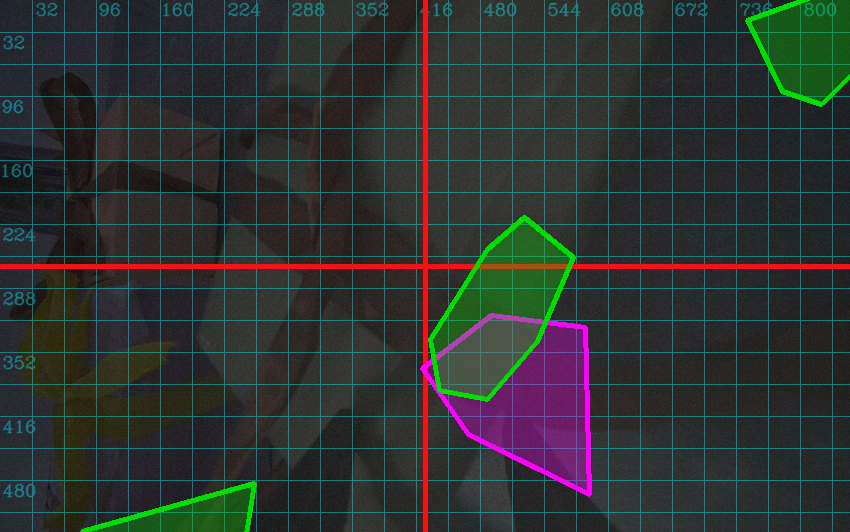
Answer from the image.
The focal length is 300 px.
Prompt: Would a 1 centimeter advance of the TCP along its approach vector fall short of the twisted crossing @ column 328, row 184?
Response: yep

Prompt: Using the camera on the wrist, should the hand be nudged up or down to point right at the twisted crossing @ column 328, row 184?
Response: up

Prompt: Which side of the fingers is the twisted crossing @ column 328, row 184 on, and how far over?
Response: left: 2.9 centimeters

